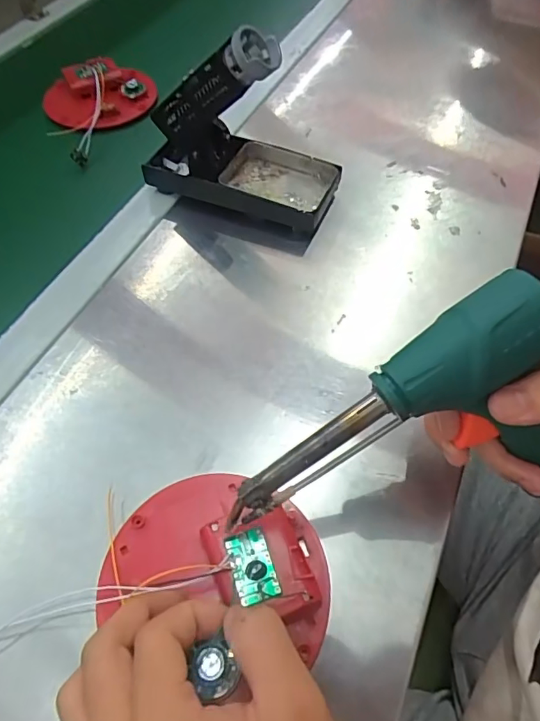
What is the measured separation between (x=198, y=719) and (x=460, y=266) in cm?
36.3

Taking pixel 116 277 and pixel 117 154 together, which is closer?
pixel 116 277

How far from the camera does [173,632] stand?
214mm

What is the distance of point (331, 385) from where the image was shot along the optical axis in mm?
345

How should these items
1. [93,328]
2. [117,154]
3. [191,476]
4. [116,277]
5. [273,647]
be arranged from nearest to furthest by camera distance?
[273,647] < [191,476] < [93,328] < [116,277] < [117,154]

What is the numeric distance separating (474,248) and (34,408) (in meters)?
0.37

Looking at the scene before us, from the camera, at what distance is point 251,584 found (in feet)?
0.83

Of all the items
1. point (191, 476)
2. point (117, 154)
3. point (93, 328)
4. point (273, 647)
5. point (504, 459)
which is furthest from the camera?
point (117, 154)

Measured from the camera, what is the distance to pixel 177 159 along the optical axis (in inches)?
18.62

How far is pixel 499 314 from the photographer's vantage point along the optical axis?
222 mm

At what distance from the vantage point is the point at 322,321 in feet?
1.24

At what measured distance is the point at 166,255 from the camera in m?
0.42

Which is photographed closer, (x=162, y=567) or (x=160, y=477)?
(x=162, y=567)

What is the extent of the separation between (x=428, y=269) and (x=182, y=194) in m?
0.23

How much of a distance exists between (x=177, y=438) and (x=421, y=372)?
168 millimetres

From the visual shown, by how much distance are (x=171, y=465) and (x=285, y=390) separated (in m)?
0.09

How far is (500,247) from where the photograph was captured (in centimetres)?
42.2

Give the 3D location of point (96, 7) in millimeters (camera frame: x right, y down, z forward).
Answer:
(-255, -520, 733)

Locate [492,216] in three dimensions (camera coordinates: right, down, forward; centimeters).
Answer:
(19.8, -12.8, 44.3)

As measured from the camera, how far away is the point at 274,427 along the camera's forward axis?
327 mm

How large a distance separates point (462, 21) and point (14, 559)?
99.2cm

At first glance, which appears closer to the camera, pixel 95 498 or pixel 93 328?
pixel 95 498

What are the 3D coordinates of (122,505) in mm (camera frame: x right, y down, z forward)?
(-89, 88, 301)
